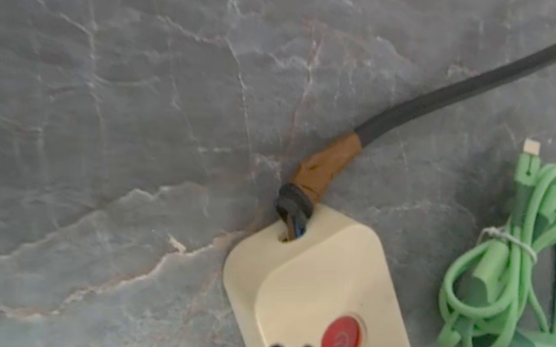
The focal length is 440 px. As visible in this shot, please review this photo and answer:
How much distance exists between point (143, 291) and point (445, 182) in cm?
12.7

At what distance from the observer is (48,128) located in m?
0.125

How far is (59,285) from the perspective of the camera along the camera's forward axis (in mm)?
132

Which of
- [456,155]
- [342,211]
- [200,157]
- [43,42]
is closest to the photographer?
[43,42]

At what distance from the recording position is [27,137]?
0.405ft

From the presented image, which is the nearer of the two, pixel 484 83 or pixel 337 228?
pixel 337 228

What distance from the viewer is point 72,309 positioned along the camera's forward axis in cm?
13.5

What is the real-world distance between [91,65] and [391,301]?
0.115 m

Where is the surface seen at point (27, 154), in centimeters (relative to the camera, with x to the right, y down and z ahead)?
(-6.9, -0.6, 12.4)

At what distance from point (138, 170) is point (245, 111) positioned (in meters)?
0.038

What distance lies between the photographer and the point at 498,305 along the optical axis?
0.168m

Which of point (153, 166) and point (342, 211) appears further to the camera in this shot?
point (342, 211)

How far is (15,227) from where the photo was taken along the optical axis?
0.126m

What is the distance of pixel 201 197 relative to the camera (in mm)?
146

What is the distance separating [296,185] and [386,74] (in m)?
0.059

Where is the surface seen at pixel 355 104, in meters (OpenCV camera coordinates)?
(0.030, -0.026, 0.166)

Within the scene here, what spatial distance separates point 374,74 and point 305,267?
3.04 inches

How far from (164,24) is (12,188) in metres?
0.061

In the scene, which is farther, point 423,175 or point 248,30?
point 423,175

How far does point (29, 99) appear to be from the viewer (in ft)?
0.400

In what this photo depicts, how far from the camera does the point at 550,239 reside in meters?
0.182

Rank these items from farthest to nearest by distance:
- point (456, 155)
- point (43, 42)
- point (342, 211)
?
point (456, 155), point (342, 211), point (43, 42)

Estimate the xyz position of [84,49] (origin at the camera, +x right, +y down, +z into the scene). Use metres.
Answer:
(-0.056, -0.034, 0.125)
